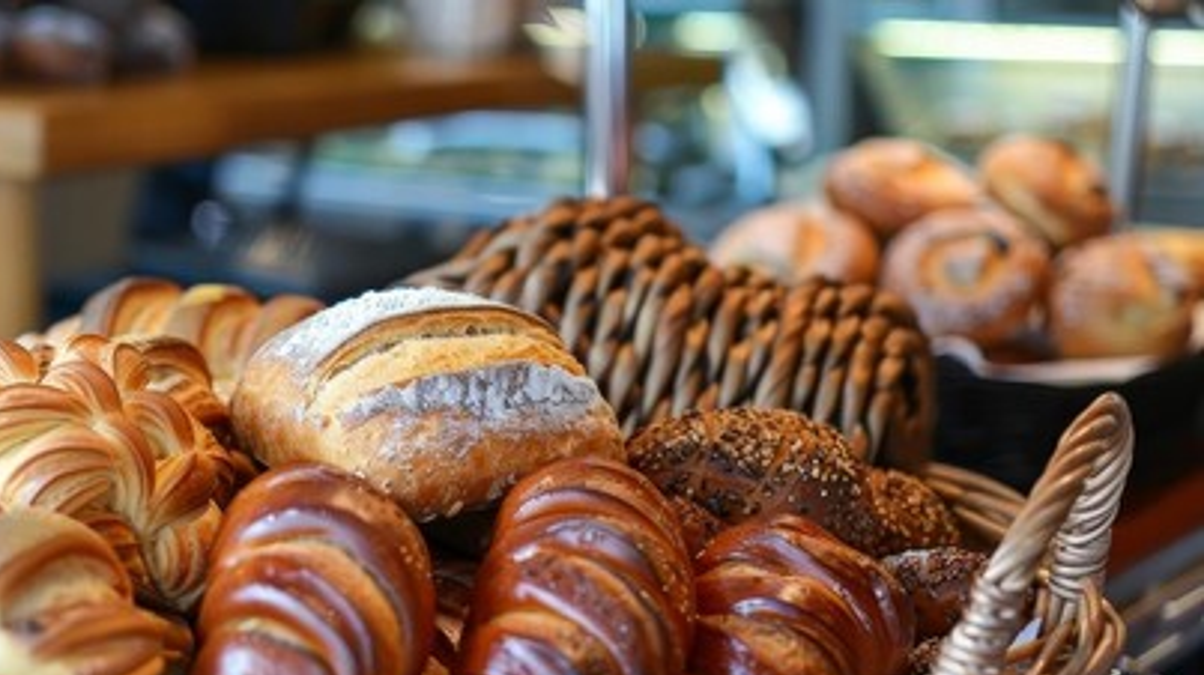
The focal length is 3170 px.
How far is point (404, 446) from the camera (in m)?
1.31
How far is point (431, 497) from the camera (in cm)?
130.3
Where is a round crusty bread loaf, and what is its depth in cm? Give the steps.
Position in the image: (422, 398)
Opposite edges: (237, 389), (610, 410)
Size in pixels = √((610 − 237)² + (410 − 389)²) = 374 px
Physical size ≈ 15.8 cm
Distance from the camera = focal length × physical size ÷ size in pixels = 3170 × 15.8 ÷ 374 = 133.9 cm
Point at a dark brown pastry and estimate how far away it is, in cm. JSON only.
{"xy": [581, 592], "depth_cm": 116.6}
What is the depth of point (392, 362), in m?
1.34
